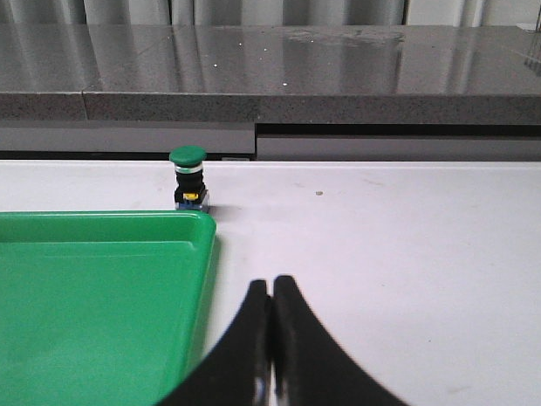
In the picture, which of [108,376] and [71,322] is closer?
[108,376]

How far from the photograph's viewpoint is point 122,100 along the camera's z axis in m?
0.562

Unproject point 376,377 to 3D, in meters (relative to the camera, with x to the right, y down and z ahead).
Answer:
(0.073, 0.120, 0.302)

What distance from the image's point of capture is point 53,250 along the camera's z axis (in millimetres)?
424

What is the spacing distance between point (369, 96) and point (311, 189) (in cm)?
14.3

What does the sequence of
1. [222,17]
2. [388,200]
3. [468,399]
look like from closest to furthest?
1. [468,399]
2. [388,200]
3. [222,17]

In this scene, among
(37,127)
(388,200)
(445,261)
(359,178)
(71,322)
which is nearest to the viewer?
(71,322)

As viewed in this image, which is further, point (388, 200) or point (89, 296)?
point (388, 200)

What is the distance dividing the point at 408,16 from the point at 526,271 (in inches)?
35.26

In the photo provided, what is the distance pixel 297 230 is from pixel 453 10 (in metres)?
0.914

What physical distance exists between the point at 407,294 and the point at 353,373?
0.323m

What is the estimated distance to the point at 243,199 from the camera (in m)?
0.514

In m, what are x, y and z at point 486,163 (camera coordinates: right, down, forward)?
(0.299, -0.054, 0.599)

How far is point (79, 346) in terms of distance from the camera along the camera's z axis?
322 millimetres

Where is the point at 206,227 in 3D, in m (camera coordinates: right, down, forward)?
(-0.062, 0.024, 0.417)

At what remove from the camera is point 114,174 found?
574 millimetres

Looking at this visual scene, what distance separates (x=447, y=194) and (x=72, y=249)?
0.425 m

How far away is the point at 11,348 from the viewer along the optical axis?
0.319m

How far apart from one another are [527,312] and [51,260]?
0.422 metres

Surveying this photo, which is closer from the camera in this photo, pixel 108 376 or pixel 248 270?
pixel 108 376

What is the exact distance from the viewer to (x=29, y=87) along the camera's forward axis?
0.577 metres

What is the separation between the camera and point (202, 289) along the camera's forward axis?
1.135 ft

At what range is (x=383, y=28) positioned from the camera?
1040 millimetres
